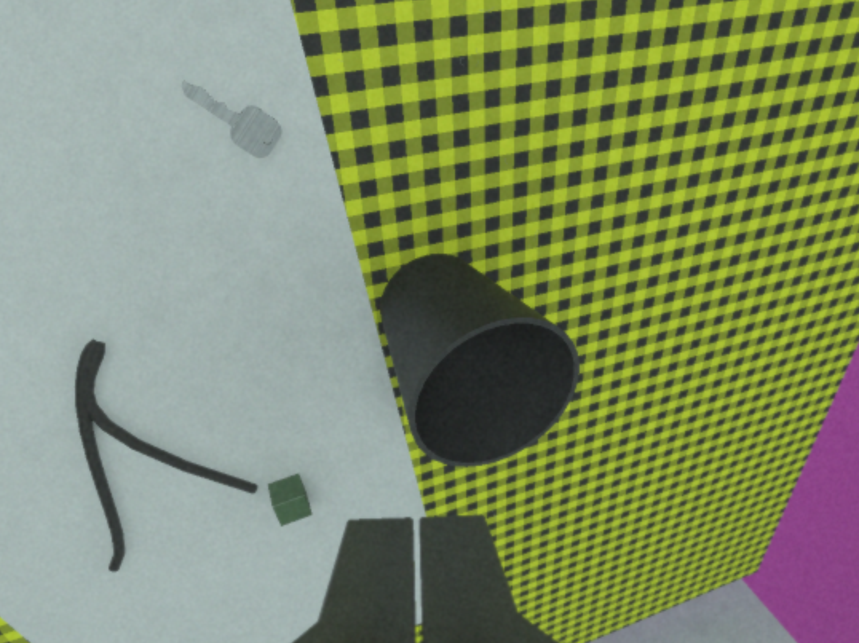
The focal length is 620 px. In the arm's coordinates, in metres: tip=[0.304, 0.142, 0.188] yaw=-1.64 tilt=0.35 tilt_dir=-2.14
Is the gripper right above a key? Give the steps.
Key: pixel (241, 123)
Where the gripper would land: (235, 103)
Offset right in the picture ≈ 0.001 m
Offset up in the picture ≈ -0.009 m
Picture right, in the arm's axes = (cos(yaw), sin(yaw)) = (cos(-1.64), sin(-1.64)) = (-0.069, -0.998)
Picture up, in the arm's axes = (-sin(yaw), cos(yaw)) = (0.998, -0.069)
Move = offset right * picture right + offset up * picture up = 0.001 * (-0.069, -0.998) + (-0.009) * (0.998, -0.069) = (-0.009, 0.000) m
New position = tip + move = (0.304, 0.142) + (-0.009, 0.000) = (0.295, 0.142) m
Distance to move = sqrt((-0.009)^2 + 0.000^2) = 0.009 m
Lined up (within 0.02 m)? 0.009 < 0.02, so yes
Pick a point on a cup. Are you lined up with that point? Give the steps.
Cup: pixel (481, 375)
Where the gripper would land: (235, 103)
Offset right in the picture ≈ 0.108 m
Offset up in the picture ≈ -0.154 m
Picture right, in the arm's axes = (cos(yaw), sin(yaw)) = (cos(-1.64), sin(-1.64)) = (-0.069, -0.998)
Picture up, in the arm's axes = (-sin(yaw), cos(yaw)) = (0.998, -0.069)
Move = offset right * picture right + offset up * picture up = 0.108 * (-0.069, -0.998) + (-0.154) * (0.998, -0.069) = (-0.161, -0.097) m
New position = tip + move = (0.304, 0.142) + (-0.161, -0.097) = (0.143, 0.045) m
Distance to move = sqrt((-0.161)^2 + (-0.097)^2) = 0.188 m
Lined up (within 0.02 m)? 0.188 >= 0.02, so no
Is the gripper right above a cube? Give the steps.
Cube: pixel (289, 500)
Where the gripper would land: (235, 103)
Offset right in the picture ≈ -0.013 m, after correcting for the viewing angle (in raw pixels, the point is right of the landing spot)
Offset up in the picture ≈ -0.238 m
Picture right, in the arm's axes = (cos(yaw), sin(yaw)) = (cos(-1.64), sin(-1.64)) = (-0.069, -0.998)
Picture up, in the arm's axes = (-sin(yaw), cos(yaw)) = (0.998, -0.069)
Move = offset right * picture right + offset up * picture up = -0.013 * (-0.069, -0.998) + (-0.238) * (0.998, -0.069) = (-0.237, 0.029) m
New position = tip + move = (0.304, 0.142) + (-0.237, 0.029) = (0.067, 0.171) m
Distance to move = sqrt((-0.237)^2 + 0.029^2) = 0.239 m
Lined up (within 0.02 m)? 0.239 >= 0.02, so no
